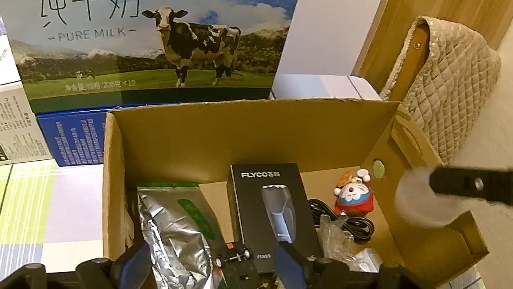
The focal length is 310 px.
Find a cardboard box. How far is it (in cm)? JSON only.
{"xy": [114, 4], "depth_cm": 22.0}
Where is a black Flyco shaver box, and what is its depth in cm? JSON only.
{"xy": [268, 202], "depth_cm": 31.2}
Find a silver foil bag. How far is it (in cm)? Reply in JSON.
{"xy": [180, 227], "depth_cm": 28.6}
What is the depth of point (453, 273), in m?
0.240
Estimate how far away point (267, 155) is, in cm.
34.8
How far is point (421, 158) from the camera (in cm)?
29.0
